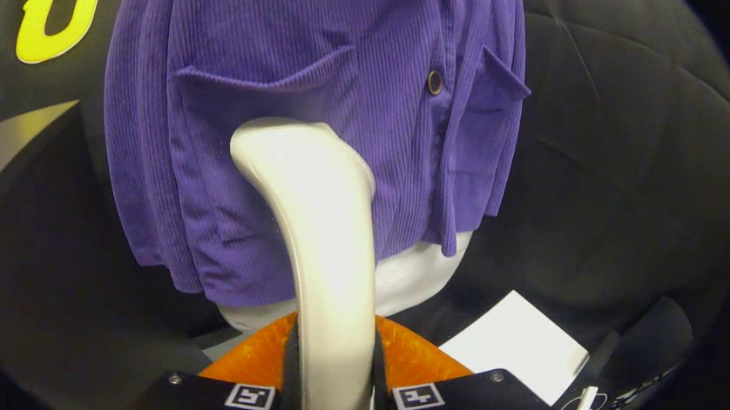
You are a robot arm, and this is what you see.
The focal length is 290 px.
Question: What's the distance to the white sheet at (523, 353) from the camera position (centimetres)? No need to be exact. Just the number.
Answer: 49

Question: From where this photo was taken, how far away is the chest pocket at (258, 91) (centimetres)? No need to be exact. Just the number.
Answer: 15

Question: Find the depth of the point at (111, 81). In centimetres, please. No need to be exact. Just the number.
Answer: 12

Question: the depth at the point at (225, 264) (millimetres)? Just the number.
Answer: 203

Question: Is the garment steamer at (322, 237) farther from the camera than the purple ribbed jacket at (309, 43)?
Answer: no

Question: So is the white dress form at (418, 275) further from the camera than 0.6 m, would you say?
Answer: no

